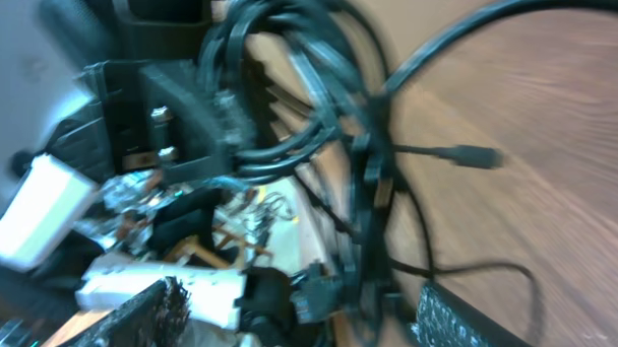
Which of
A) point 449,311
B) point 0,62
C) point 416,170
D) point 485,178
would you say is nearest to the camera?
point 449,311

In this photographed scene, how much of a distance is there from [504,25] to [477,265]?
1.883 feet

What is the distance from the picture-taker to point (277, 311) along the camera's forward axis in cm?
41.5

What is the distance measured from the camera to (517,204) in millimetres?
430

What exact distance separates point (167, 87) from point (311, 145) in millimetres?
83

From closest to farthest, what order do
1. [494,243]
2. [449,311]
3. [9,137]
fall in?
[449,311], [494,243], [9,137]

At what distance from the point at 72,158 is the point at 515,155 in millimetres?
541

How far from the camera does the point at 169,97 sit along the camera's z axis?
0.15 metres

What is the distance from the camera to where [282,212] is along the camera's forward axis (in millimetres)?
2949

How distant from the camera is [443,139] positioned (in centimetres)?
62.0

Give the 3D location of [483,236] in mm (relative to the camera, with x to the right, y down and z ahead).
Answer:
(230, 84, 435)

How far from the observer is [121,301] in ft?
1.30

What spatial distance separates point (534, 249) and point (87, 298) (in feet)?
1.73

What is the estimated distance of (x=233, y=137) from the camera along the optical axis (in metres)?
0.13

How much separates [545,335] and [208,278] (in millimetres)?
378

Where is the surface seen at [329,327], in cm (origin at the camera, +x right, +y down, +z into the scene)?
(3.1, 23.1, 49.3)

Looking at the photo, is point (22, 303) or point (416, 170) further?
point (416, 170)

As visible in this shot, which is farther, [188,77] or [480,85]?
[480,85]

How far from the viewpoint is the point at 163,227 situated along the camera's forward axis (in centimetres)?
182.9

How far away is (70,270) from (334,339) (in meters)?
0.36

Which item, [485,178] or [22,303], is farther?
[485,178]

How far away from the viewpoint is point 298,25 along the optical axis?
0.373ft

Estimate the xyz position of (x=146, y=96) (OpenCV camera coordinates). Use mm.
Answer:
(-84, -40, 169)
